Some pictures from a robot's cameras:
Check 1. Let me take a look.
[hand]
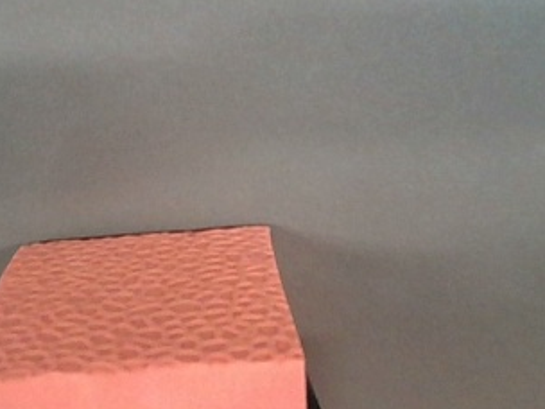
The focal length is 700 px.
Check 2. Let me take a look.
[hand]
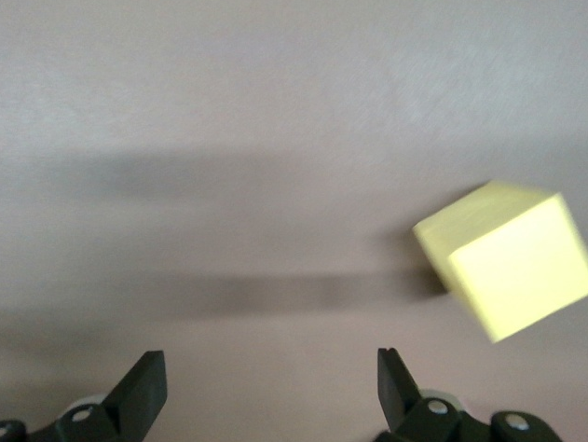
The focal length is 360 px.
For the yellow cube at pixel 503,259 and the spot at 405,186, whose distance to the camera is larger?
When the yellow cube at pixel 503,259 and the spot at 405,186 are compared by camera distance, the farther is the spot at 405,186.
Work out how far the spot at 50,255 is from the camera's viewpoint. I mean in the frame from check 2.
The spot at 50,255 has a depth from the camera of 25.5 cm.
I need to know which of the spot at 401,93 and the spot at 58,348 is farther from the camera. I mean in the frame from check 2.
Measured from the camera, the farther of the spot at 401,93 and the spot at 58,348 is the spot at 58,348.
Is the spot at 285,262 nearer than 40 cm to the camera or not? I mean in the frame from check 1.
Yes
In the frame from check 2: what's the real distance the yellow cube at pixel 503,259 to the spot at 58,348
The vector from the yellow cube at pixel 503,259 to the spot at 58,348 has a length of 31.1 cm.
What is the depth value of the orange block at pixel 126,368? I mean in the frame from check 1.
The orange block at pixel 126,368 has a depth from the camera of 10.8 cm.
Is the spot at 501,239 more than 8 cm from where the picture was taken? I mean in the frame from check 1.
Yes
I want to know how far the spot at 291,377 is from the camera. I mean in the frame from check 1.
The distance between the lens and the spot at 291,377 is 11.1 cm.
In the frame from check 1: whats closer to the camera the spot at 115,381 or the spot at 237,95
In the depth comparison of the spot at 115,381 and the spot at 237,95, the closer one is the spot at 115,381.
